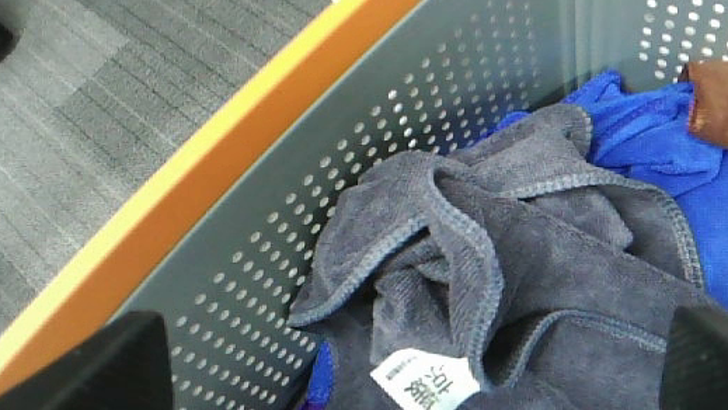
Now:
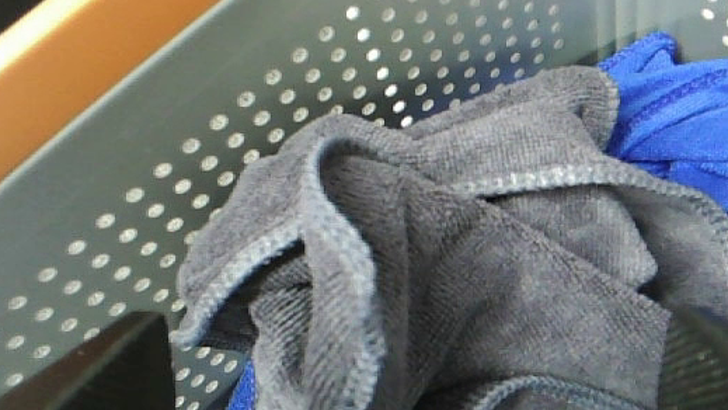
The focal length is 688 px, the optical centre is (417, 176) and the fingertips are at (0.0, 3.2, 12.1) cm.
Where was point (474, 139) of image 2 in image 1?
[511, 162]
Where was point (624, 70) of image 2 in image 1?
[587, 100]
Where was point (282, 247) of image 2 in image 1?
[402, 241]
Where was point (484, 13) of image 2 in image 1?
[489, 68]
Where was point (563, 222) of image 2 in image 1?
[571, 212]
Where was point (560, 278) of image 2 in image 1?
[577, 247]
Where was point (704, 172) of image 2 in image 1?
[654, 171]
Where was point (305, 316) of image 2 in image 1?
[414, 286]
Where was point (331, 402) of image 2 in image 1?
[469, 322]
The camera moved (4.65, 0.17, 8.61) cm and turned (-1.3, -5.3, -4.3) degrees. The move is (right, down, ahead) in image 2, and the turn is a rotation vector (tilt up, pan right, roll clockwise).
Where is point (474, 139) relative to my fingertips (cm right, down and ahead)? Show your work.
Same point in image 1: (511, 162)
Lens distortion: small
With the camera's turn undone = (511, 162) rotated by (1.3, 5.3, 4.3) degrees = (578, 156)
Disparity in x = 578 - 474 = 104 px
Pixels from centre = 578 - 417 = 161 px
Depth = (focal length * move right - pixels from centre * move ahead) / disparity = (688 * 4.65 - 161 * 8.61) / 104 = (3199.2 - 1386.21) / 104 = 1812.99 / 104 = 17.4 cm
Right of the camera = (x - centre x) * depth / focal length = (474 - 417) * 17.4 / 688 = 1.4 cm
Down from the camera = (y - centre y) * depth / focal length = (139 - 176) * 17.4 / 688 = -0.9 cm
Offset = (right, down, depth) - fingertips = (1.4, -0.9, 17.4) - (0.0, 3.2, 12.1) = (1.4, -4.1, 5.3) cm
Between the fingers? no
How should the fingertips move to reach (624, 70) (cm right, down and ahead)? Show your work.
Same point in image 1: (587, 100)
Lens distortion: small
With the camera's turn undone = (587, 100) rotated by (1.3, 5.3, 4.3) degrees = (663, 98)
Disparity in x = 663 - 624 = 39 px
Pixels from centre = 663 - 417 = 246 px
Depth = (focal length * move right - pixels from centre * move ahead) / disparity = (688 * 4.65 - 246 * 8.61) / 39 = (3199.2 - 2118.06) / 39 = 1081.14 / 39 = 27.7 cm
Right of the camera = (x - centre x) * depth / focal length = (624 - 417) * 27.7 / 688 = 8.3 cm
Down from the camera = (y - centre y) * depth / focal length = (70 - 176) * 27.7 / 688 = -4.3 cm
Offset = (right, down, depth) - fingertips = (8.3, -4.3, 27.7) - (0.0, 3.2, 12.1) = (8.3, -7.5, 15.6) cm
Between the fingers? no
